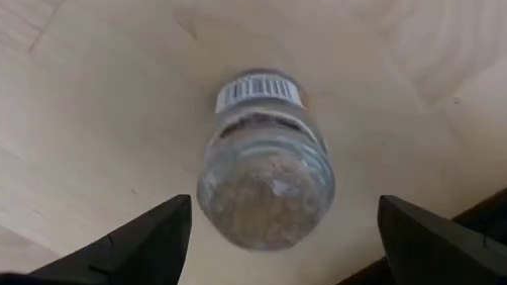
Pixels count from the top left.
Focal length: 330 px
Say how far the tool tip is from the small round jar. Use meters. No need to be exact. roughly 0.03 m
